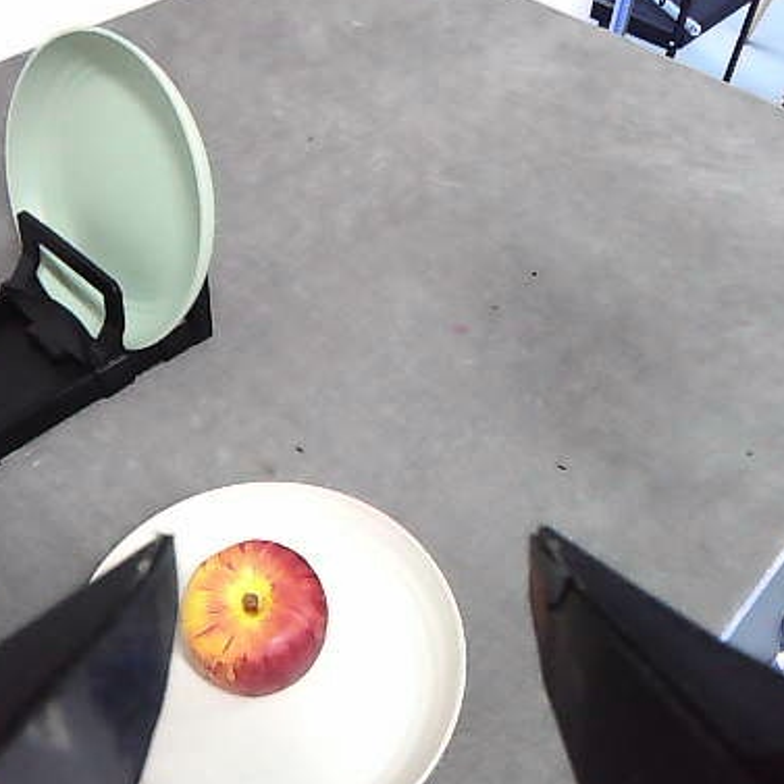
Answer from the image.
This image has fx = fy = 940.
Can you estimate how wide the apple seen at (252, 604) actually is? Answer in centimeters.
7.4 cm
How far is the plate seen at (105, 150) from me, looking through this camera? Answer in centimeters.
61.6 cm
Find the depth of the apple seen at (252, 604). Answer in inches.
18.9 in
